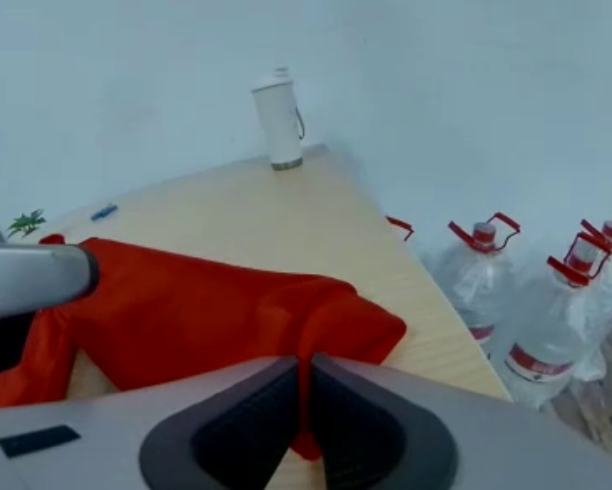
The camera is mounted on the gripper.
I need to know: is the point at (358, 169) nearer the camera than the point at (346, 89) is?
=> nope
The point at (184, 121) or the point at (375, 15): which one is nearer the camera?
=> the point at (375, 15)
what depth is the point at (280, 209) at
In inches, please.
=> about 13.5 inches
When you look at this picture and think about how far things are from the camera, which would you say is nearer, the point at (460, 211) or the point at (310, 169)?
=> the point at (310, 169)
